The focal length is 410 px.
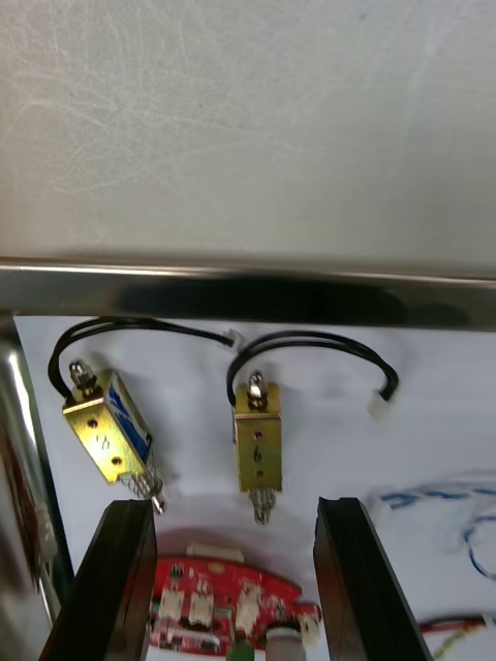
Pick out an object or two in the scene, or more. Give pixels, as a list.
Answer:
- looped black cable (309, 343)

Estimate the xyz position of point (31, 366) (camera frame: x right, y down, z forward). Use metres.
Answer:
(-0.064, 0.014, 0.125)

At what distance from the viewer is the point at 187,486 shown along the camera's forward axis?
0.471 feet

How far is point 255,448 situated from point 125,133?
0.304ft

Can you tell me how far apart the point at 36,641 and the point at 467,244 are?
21.6cm

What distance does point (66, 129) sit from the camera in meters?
0.10

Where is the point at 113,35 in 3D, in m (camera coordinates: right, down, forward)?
(-0.029, -0.065, 0.092)

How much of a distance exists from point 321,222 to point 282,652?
0.16 meters

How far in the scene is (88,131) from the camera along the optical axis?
10.0 cm

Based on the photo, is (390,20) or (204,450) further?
(204,450)

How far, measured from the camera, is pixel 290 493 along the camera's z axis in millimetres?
143

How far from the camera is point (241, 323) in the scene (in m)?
0.12

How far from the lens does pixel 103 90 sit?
0.10 m

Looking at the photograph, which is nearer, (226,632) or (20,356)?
(20,356)

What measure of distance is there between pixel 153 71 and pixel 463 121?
2.97 inches

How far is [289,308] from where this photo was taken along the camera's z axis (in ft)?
0.28

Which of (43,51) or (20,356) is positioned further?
(20,356)

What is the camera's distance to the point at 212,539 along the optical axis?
0.15m
